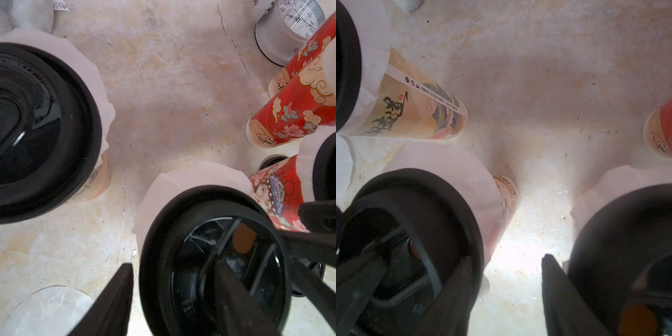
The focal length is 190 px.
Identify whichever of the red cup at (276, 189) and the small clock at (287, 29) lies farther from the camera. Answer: The small clock.
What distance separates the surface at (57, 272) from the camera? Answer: 242 mm.
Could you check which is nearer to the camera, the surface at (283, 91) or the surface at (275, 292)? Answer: The surface at (275, 292).
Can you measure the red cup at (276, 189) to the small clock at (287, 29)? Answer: 297 mm.
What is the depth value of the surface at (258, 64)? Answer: 355 mm.
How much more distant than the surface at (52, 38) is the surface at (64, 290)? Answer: 119 mm.
